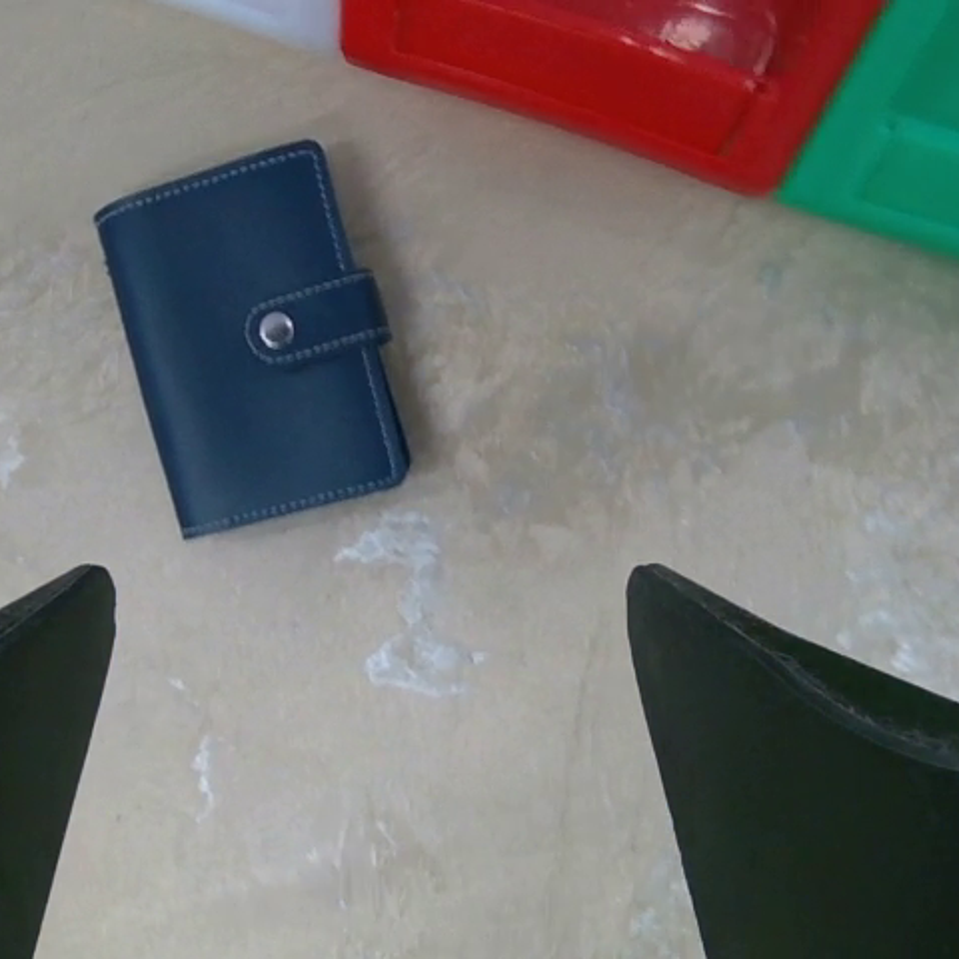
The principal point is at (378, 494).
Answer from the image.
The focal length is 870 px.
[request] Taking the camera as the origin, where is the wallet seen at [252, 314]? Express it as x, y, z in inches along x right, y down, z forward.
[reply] (-1.4, -2.0, 9.9)
